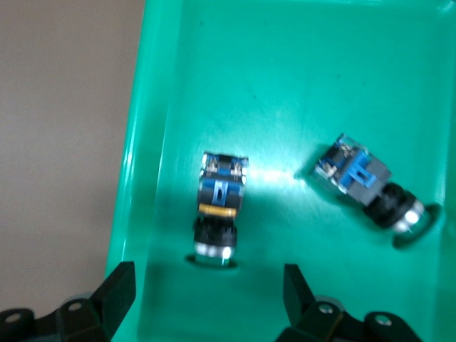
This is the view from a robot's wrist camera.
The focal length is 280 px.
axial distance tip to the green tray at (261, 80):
6.3 centimetres
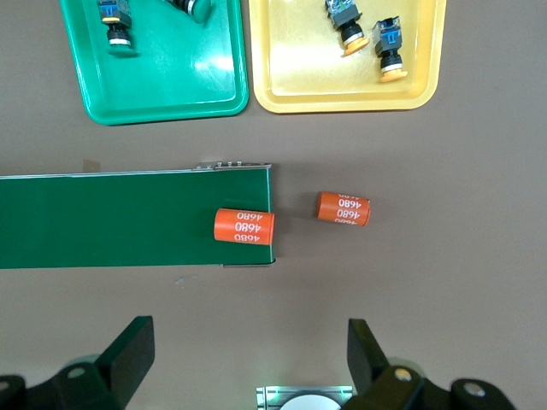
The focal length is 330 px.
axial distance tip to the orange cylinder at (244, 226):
31.1 centimetres
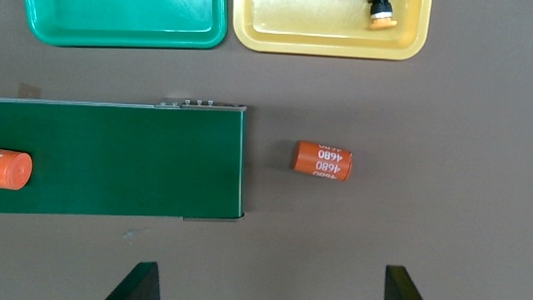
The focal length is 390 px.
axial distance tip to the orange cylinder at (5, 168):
29.3 centimetres
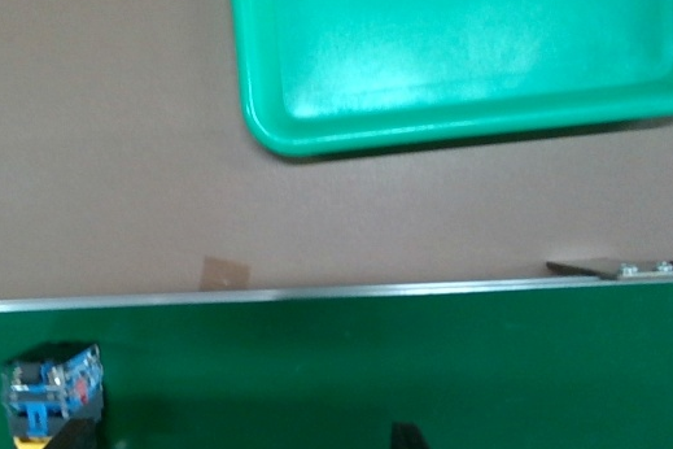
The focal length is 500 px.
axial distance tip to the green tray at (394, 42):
13.7 centimetres
